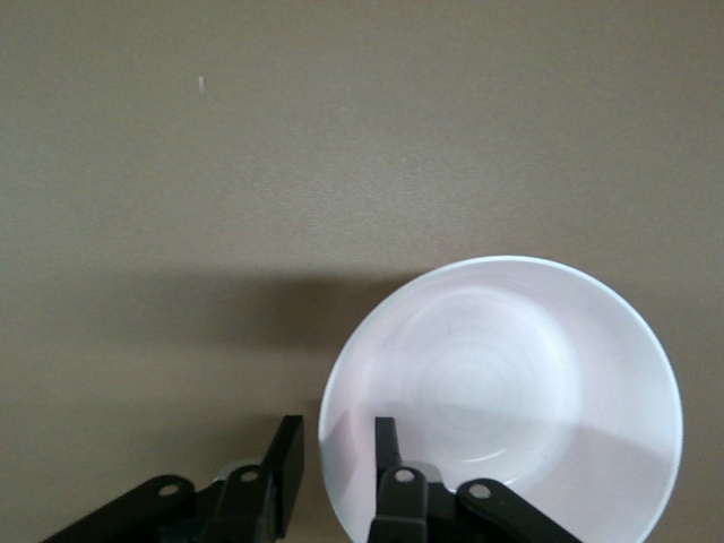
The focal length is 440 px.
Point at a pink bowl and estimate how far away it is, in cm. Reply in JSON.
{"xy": [503, 396], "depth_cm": 18.5}
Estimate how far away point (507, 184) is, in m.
0.18
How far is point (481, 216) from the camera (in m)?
0.18
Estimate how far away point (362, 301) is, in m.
0.18
